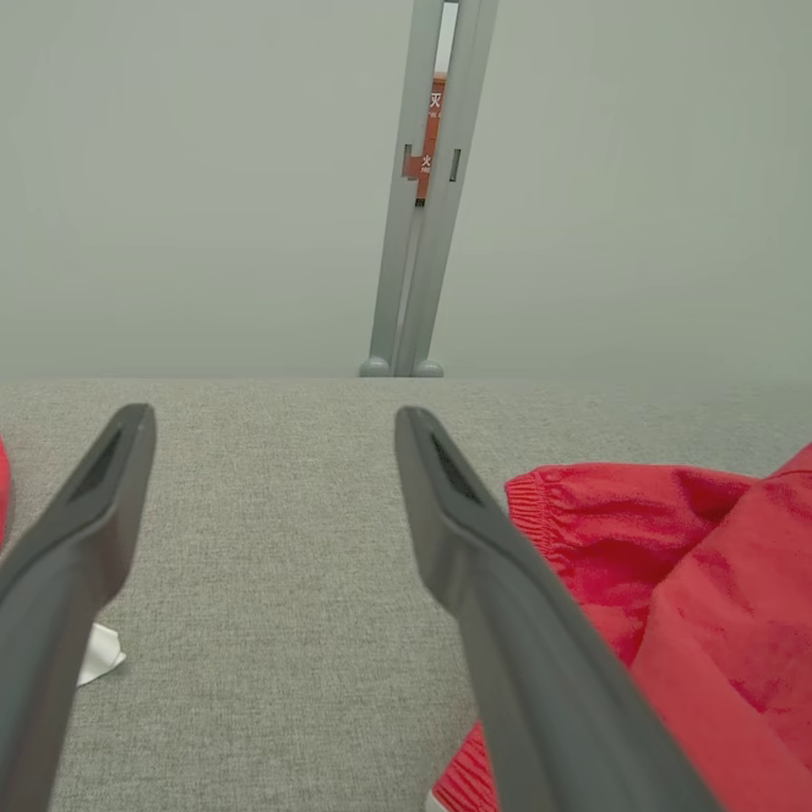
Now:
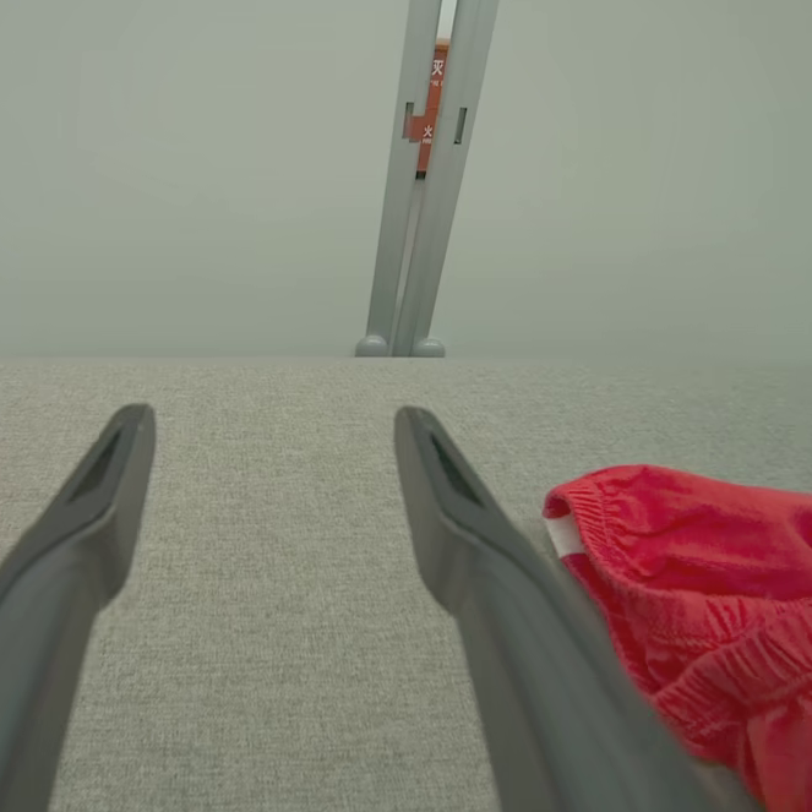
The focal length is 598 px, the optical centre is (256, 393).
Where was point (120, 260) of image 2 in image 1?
[140, 287]
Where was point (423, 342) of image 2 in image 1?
[422, 363]
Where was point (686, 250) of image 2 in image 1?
[668, 277]
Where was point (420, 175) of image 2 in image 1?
[419, 203]
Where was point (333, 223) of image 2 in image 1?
[338, 253]
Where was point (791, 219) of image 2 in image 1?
[766, 248]
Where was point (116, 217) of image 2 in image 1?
[137, 248]
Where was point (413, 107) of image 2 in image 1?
[411, 148]
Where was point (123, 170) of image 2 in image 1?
[144, 206]
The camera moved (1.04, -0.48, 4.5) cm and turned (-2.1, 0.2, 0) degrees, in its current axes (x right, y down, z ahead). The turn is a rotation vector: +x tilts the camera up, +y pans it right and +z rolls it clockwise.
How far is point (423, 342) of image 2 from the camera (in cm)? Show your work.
Match in image 1: (422, 363)
Lens distortion: small
Corrected for the turn = (422, 363) rotated by (2.1, -0.2, 0) degrees = (420, 341)
Disparity in x = 420 − 423 = -3 px, too small to triangulate
Estimated depth ≈ 73.0 cm
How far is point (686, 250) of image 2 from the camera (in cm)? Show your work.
Match in image 1: (668, 277)
Lens distortion: small
Corrected for the turn = (668, 277) rotated by (2.1, -0.2, 0) degrees = (668, 254)
Disparity in x = 668 − 686 = -18 px
Pixels from centre = 668 − 256 = 412 px
Depth = (focal length × move right − pixels from centre × move ahead) / disparity = (598 × 1.04 − 412 × 4.5) / (-18) = (621.92 − 1854) / (-18) = -1232.08 / (-18) = 68.4 cm
